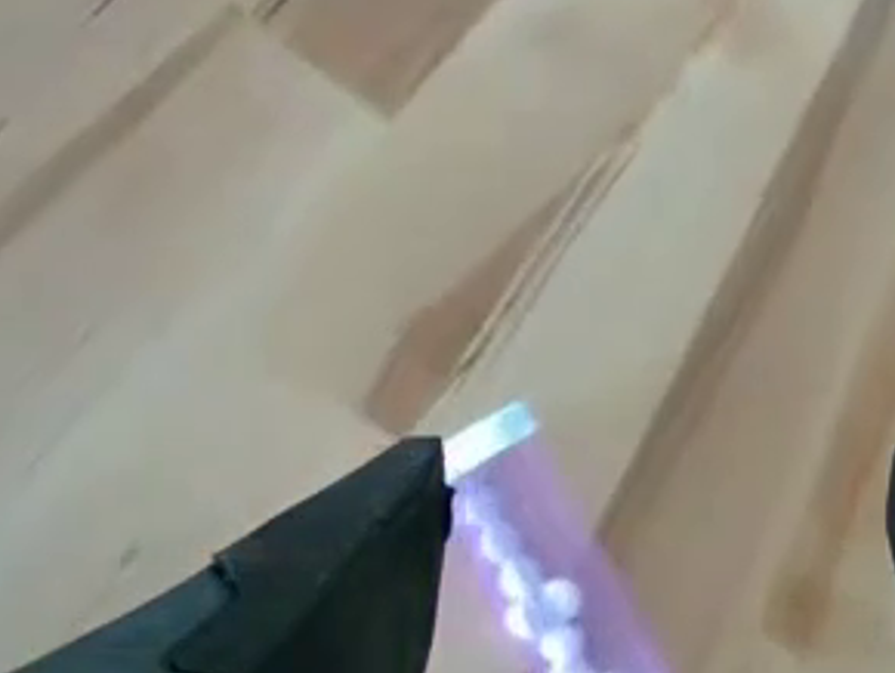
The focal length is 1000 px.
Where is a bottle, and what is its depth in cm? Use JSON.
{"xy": [544, 585], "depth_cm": 19.0}
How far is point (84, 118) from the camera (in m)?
0.20
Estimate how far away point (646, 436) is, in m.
0.23
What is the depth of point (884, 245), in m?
0.28
